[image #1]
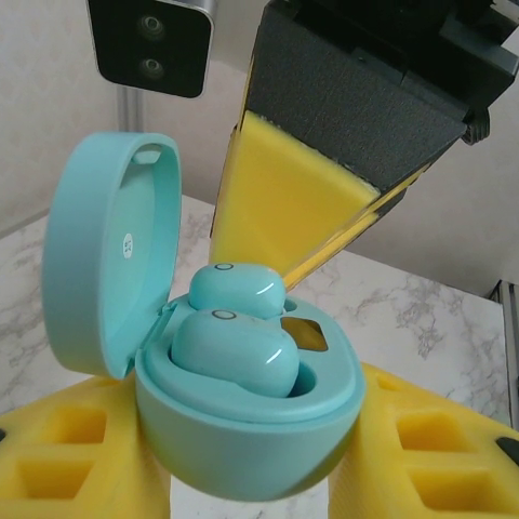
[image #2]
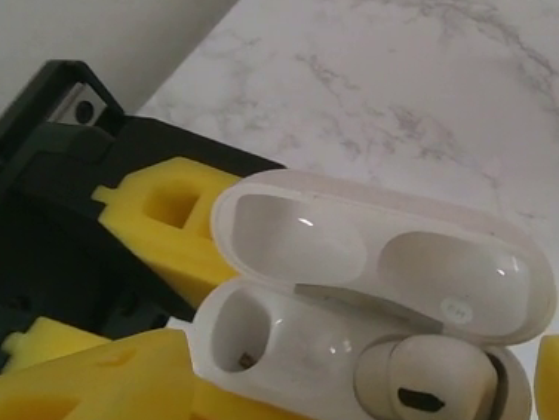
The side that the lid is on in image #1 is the left.
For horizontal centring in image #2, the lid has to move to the left.
